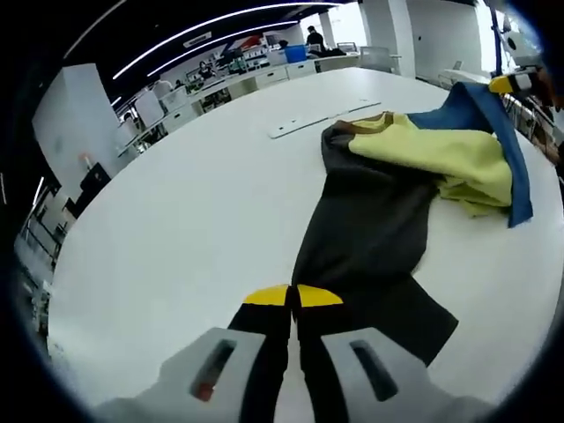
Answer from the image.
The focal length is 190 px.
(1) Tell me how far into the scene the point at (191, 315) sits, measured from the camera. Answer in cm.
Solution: About 14.1cm.
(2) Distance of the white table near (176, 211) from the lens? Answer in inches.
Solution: Depth: 10.1in.
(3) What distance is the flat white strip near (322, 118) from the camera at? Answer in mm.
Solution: 346mm.
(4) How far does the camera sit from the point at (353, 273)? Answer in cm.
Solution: Looks like 12.4cm.
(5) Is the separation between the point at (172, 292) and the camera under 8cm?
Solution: nope
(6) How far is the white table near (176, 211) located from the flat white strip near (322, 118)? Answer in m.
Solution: The distance is about 0.322m.
